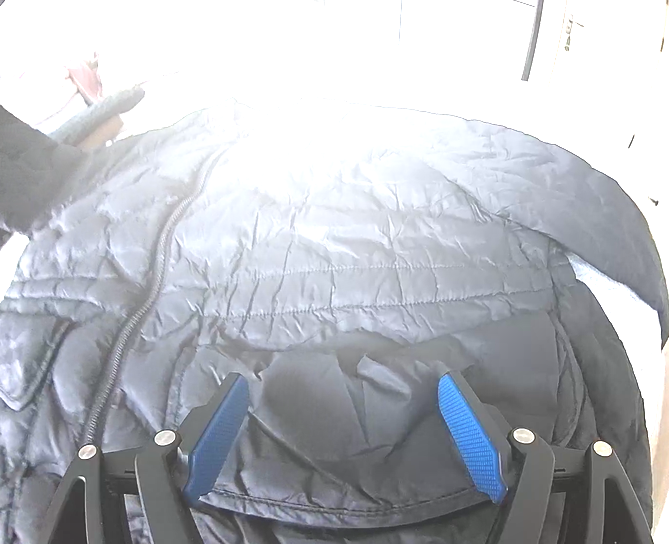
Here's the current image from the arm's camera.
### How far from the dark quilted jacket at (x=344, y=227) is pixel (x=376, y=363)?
~105 mm.

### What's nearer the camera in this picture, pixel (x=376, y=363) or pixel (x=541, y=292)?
Pixel (x=376, y=363).

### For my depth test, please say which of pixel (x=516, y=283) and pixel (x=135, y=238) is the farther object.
Pixel (x=135, y=238).

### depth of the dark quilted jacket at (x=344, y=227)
~202 mm.

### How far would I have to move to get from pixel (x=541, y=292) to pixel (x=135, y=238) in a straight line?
~305 mm.

